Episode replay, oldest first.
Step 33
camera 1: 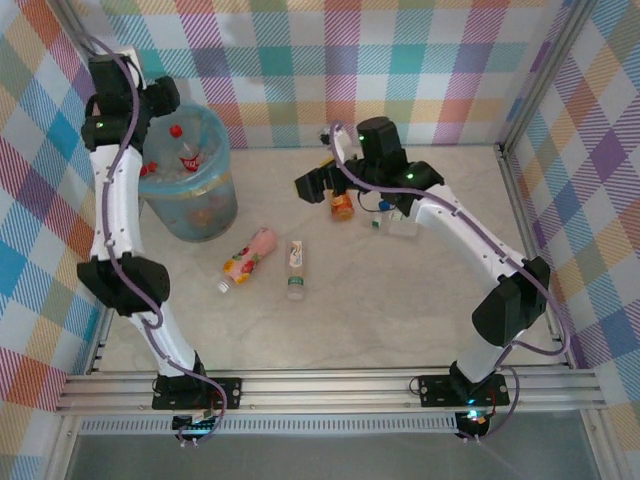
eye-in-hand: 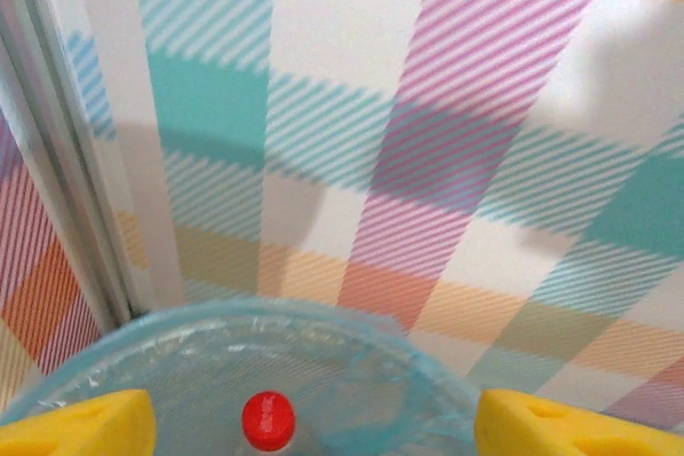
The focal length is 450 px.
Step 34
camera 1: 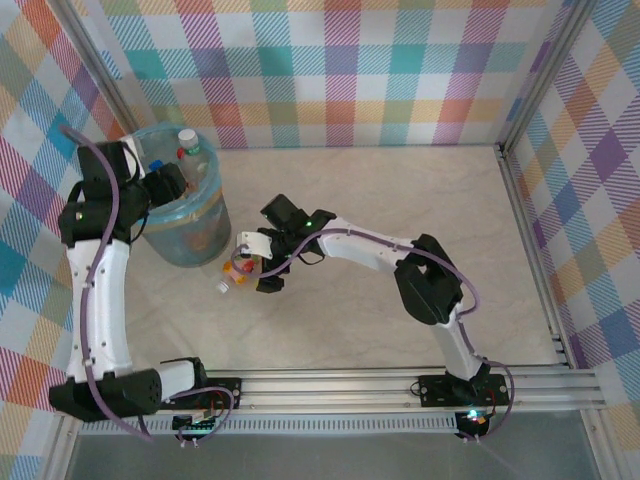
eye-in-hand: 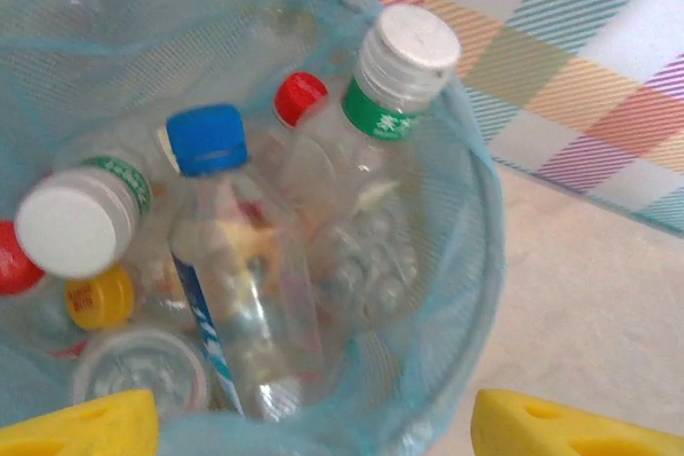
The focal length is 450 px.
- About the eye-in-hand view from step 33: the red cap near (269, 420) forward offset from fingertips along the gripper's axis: 110 millimetres.
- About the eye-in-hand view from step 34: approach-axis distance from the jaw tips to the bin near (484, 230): 115 millimetres.
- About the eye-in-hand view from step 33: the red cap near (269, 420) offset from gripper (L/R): 24 millimetres to the left.
